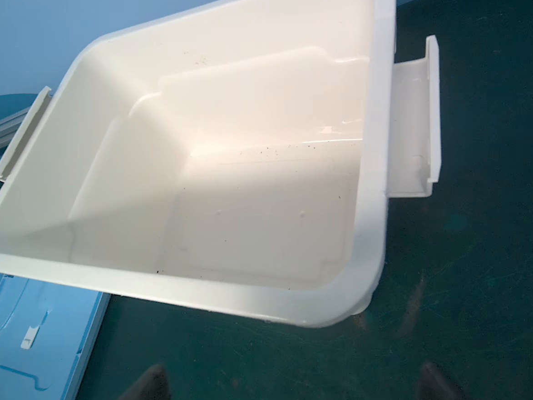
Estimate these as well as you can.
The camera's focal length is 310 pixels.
<question>Turning the camera which way, left or right, would succeed in moving the white bin @ (x=178, y=285) toward the centre of the frame?</question>
<answer>left</answer>
<question>Suppose the picture is shown in a mirror. Does the white bin @ (x=178, y=285) then appear on the right?</question>
<answer>yes</answer>
